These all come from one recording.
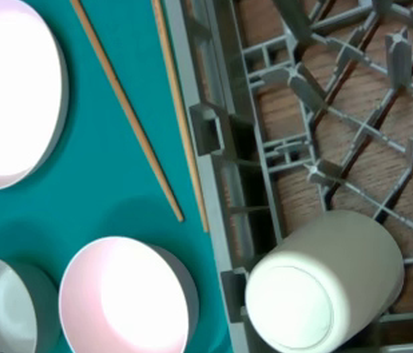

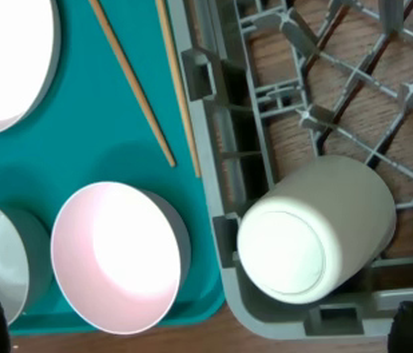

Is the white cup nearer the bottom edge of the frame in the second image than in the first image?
No.
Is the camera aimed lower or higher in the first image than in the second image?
Higher.
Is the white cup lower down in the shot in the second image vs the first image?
No.
